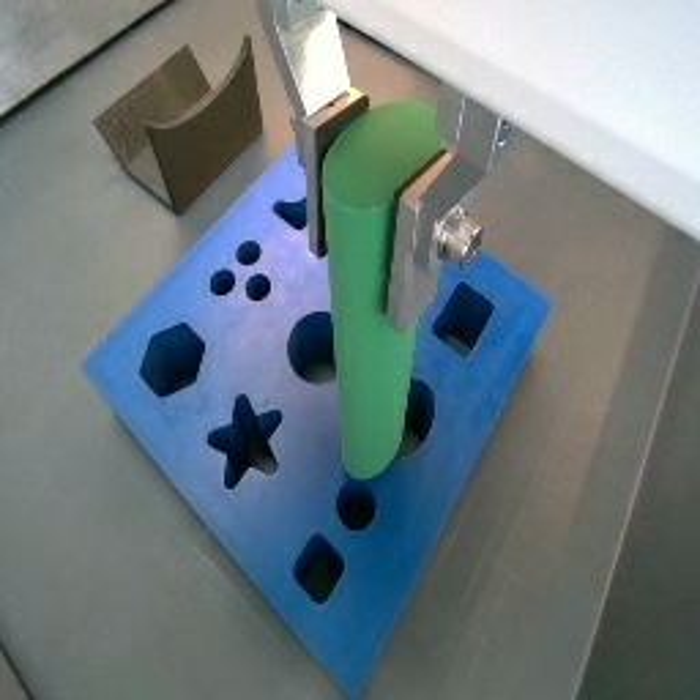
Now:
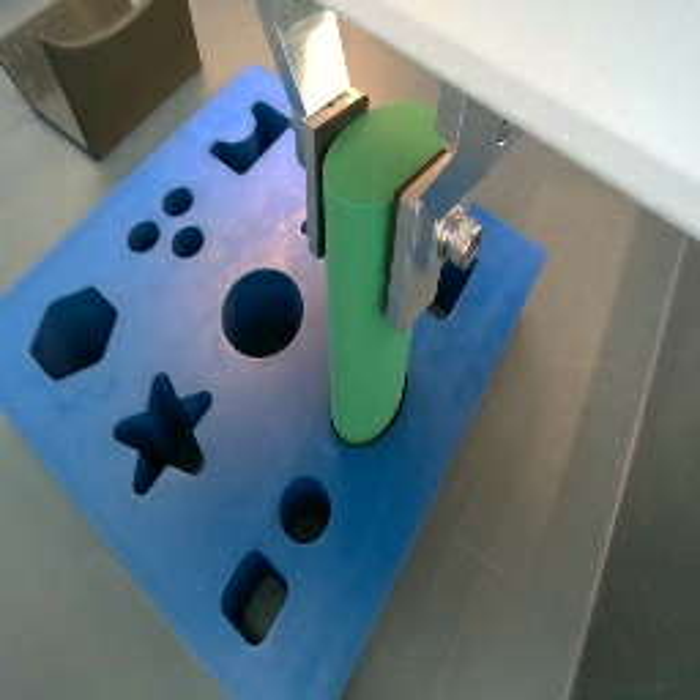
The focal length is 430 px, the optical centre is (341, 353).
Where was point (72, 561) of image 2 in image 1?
[166, 541]
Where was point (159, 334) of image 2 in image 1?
[239, 363]
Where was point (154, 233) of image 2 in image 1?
[231, 279]
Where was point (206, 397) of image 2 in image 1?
[277, 415]
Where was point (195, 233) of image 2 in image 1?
[264, 280]
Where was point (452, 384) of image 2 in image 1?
[472, 410]
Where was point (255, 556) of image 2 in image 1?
[318, 538]
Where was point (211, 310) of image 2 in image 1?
[279, 344]
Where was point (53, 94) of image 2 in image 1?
[139, 156]
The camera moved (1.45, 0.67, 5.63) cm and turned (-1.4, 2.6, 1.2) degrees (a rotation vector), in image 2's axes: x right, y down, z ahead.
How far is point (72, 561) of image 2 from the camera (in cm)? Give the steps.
Match in image 1: (166, 541)
Lens distortion: small, but non-square pixels can throw off triangulation
Depth by eye: about 22.3 cm
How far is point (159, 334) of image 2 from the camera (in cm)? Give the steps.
Match in image 1: (239, 363)
Lens distortion: small
Without the rotation = (239, 363) rotated by (1.4, -2.6, -1.2) degrees = (218, 355)
Parallax in x = 218 - 159 = 59 px
Pixels from centre = 218 - 341 = -123 px
Depth = (focal length * move right - pixels from centre * move ahead) / parallax = (430 * 1.45 - (-123) * 5.63) / 59 = (623.5 - (-692.49)) / 59 = 1315.99 / 59 = 22.3 cm
